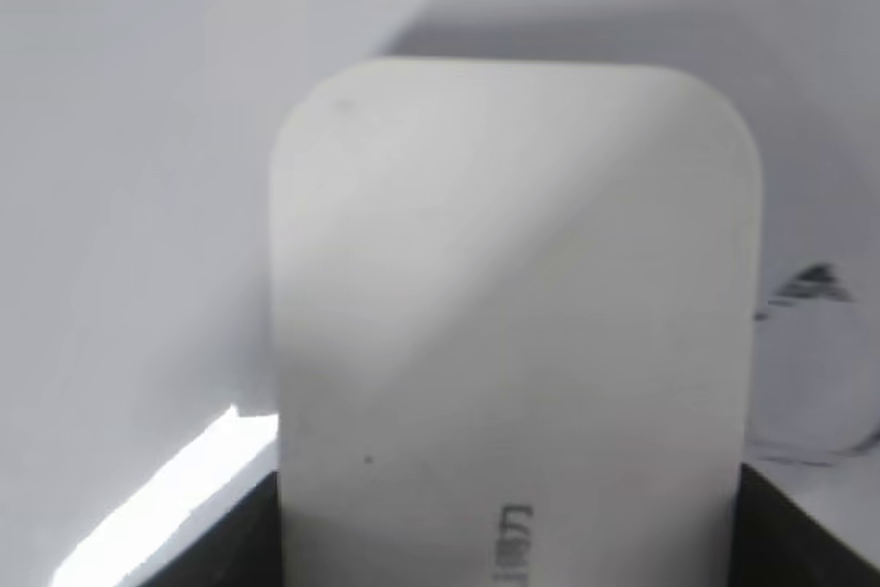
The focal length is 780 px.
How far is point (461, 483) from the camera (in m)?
0.100
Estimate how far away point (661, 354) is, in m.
0.098
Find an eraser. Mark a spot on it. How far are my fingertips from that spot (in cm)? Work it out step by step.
Where the fingertips would meet: pixel (508, 519), depth: about 12.1 cm
Eraser: pixel (509, 402), depth: about 9.8 cm
Ahead = object depth - fingertip depth = 9.8 - 12.1 = -2.3 cm
Right of the fingertips: about 0.0 cm
Down from the fingertips: about -1.9 cm
Straight-line distance = sqrt(ahead^2 + right^2 + down^2) = sqrt((-2.3)^2 + 0.0^2 + (-1.9)^2) = 3.0 cm
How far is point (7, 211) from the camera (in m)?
0.140
